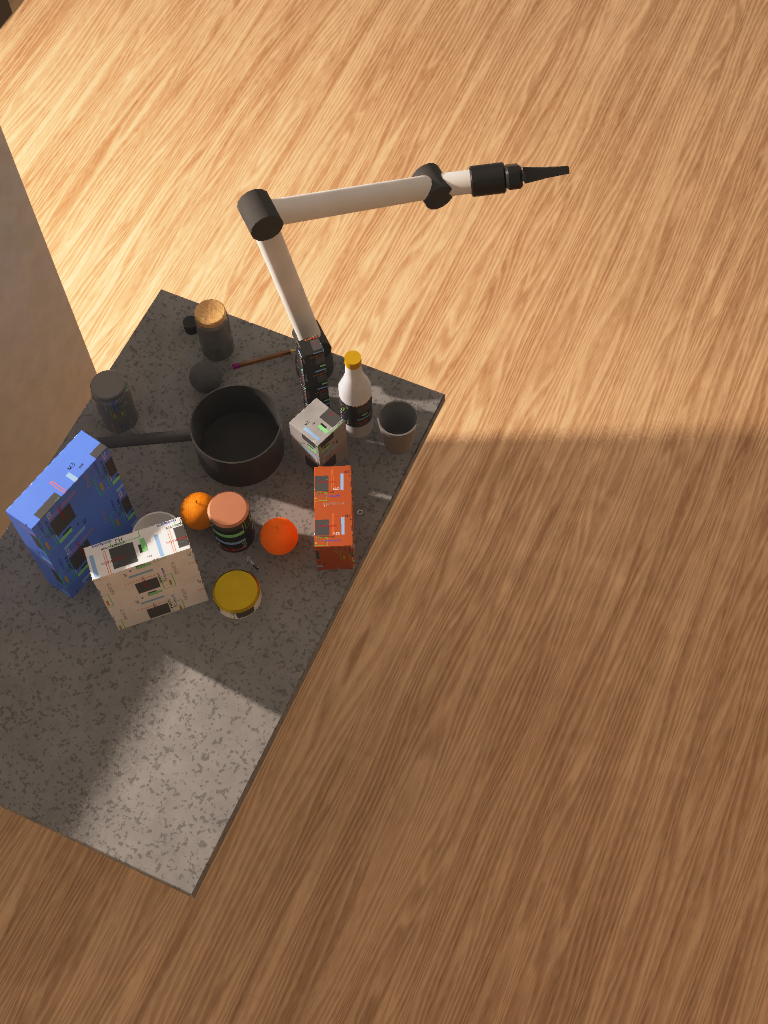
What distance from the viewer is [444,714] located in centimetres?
318.1

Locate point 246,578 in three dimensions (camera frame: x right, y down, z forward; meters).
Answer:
(-0.245, 0.119, 2.358)

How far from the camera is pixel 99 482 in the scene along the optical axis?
223.9 centimetres

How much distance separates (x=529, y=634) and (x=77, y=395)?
124.2 cm

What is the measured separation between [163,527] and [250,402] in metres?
0.409

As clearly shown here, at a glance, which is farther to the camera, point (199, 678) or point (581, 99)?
point (581, 99)

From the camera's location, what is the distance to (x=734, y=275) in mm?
3754

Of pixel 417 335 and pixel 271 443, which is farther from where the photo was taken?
pixel 417 335

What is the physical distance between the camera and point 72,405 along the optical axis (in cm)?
314.6

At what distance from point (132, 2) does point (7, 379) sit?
6.615ft

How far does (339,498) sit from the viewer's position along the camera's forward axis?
235.8cm

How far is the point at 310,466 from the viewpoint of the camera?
2484 millimetres

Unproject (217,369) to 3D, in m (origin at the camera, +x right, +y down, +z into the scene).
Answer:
(-0.320, -0.274, 2.542)

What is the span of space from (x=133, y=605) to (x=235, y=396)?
46.2 centimetres

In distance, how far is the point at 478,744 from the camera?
3146mm

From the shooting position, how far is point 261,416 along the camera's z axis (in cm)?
254.7

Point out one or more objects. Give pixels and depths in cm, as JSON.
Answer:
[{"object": "box", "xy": [72, 511], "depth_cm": 221.3}]

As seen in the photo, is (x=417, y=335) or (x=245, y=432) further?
(x=417, y=335)
